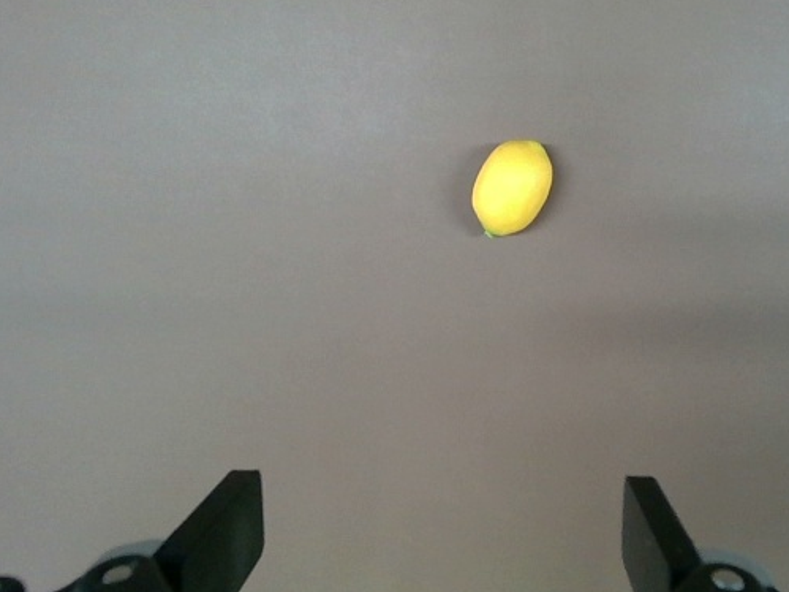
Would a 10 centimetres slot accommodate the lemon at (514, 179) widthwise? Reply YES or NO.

YES

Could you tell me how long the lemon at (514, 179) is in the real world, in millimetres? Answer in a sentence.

Based on the photo, the length of the lemon at (514, 179) is estimated at 90 millimetres.

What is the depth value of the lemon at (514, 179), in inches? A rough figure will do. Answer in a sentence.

Measured from the camera, the lemon at (514, 179) is 20 inches away.

